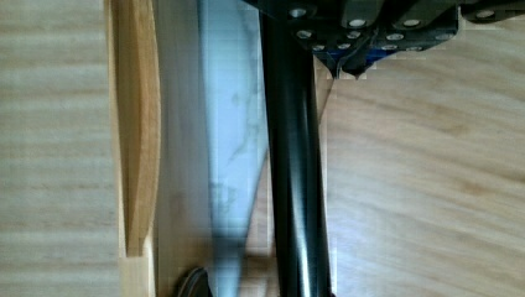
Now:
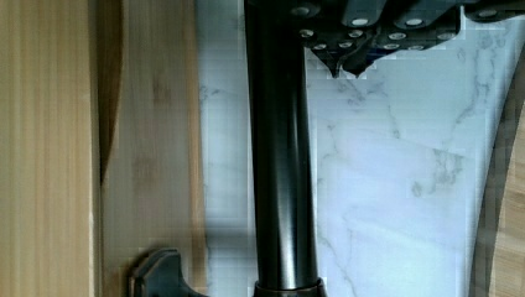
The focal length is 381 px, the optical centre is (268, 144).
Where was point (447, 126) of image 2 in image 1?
[222, 163]
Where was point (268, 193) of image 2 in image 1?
moved
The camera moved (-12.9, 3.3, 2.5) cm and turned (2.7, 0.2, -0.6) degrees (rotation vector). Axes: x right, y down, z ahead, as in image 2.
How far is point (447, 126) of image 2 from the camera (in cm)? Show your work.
Match in image 1: (222, 163)
Lens distortion: small
Corrected for the turn = (222, 163) rotated by (-2.7, -0.2, 0.6) degrees = (220, 181)
Parallax in x = 220 - 447 = -227 px
Pixels from centre = 220 - 268 = -48 px
Depth = (focal length * move right - pixels from centre * move ahead) / parallax = (381 * (-12.9) - (-48) * 2.5) / (-227) = (-4914.9 - (-120)) / (-227) = -4794.9 / (-227) = 21.1 cm
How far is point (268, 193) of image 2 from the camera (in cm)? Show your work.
Match in image 1: it moved, so can't triangulate
Depth: about 12.5 cm
